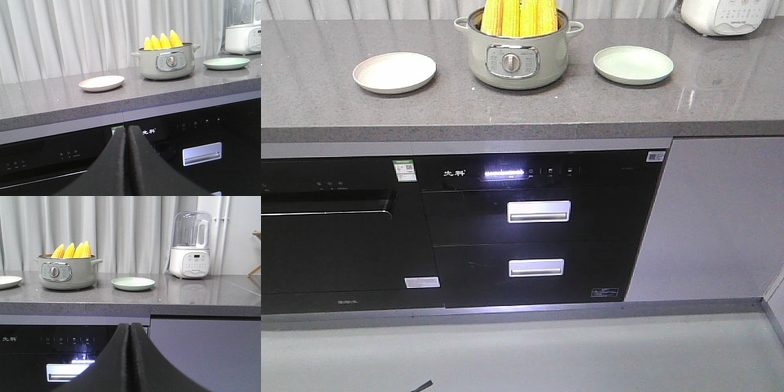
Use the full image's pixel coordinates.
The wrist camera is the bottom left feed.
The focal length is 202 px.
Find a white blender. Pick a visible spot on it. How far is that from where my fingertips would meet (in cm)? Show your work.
Where the fingertips would meet: pixel (131, 338), depth ≈ 12.0 cm
White blender: pixel (191, 246), depth ≈ 112.8 cm
Forward = object depth − fingertip depth = 112.8 − 12.0 = 100.8 cm
Right of the fingertips ≈ 33.4 cm
Down from the fingertips ≈ -25.7 cm
Straight-line distance = √(forward² + right² + down²) = √(100.8² + 33.4² + (-25.7)²) = 109.3 cm
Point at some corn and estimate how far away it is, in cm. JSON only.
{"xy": [74, 250], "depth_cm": 97.0}
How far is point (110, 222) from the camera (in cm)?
124.0
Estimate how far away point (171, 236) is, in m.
1.256
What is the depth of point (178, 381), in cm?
6.4
